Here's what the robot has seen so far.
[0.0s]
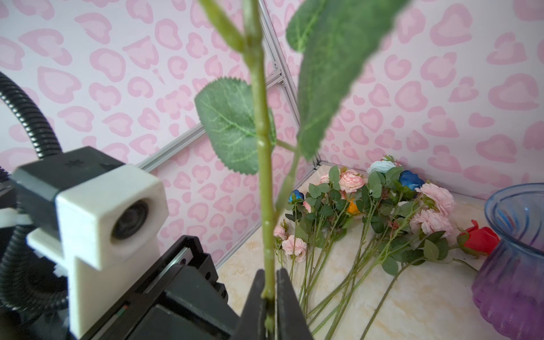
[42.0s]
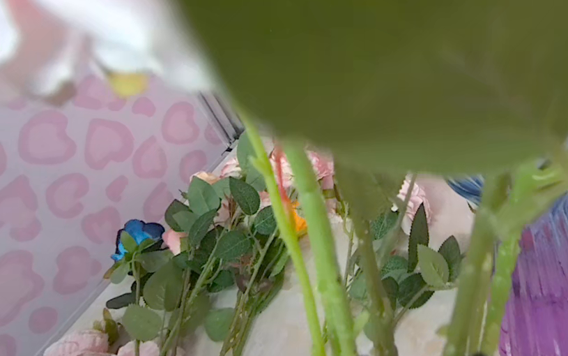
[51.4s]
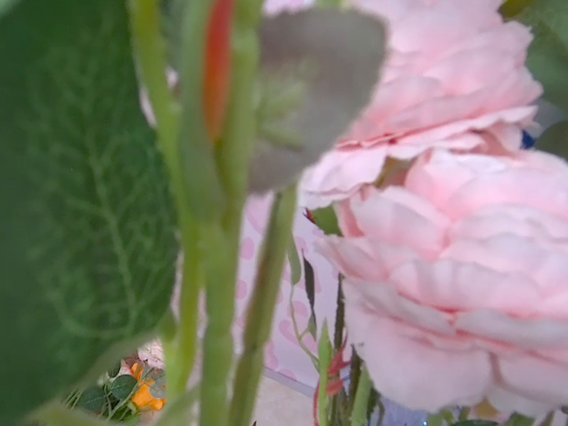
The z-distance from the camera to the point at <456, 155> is 10.6 centimeters.
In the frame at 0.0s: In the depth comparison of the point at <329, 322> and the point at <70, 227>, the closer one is the point at <70, 227>.
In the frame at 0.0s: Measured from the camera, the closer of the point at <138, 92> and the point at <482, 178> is the point at <482, 178>.
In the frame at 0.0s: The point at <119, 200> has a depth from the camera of 7.4 centimeters.
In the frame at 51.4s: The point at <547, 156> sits 10.6 centimeters from the camera.
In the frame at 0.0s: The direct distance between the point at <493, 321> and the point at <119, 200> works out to 49.8 centimeters.
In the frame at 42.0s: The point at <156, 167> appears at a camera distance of 87.1 centimeters.
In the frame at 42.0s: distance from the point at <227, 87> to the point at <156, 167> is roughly 82.9 centimeters
